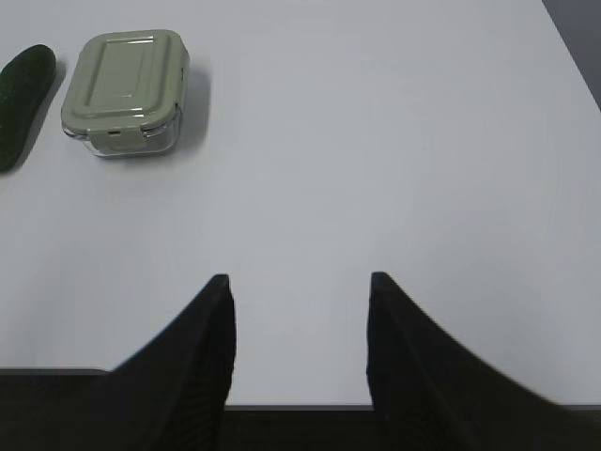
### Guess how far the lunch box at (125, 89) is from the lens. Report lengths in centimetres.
approx. 42cm

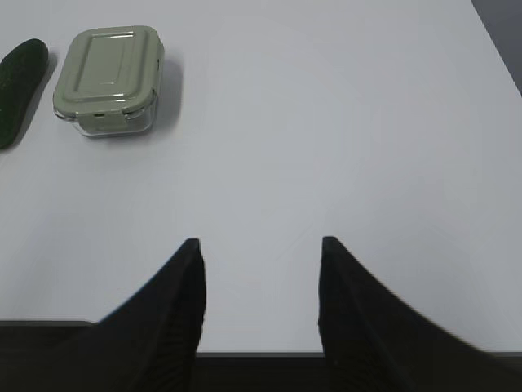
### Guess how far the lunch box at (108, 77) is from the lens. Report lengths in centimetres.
approx. 42cm

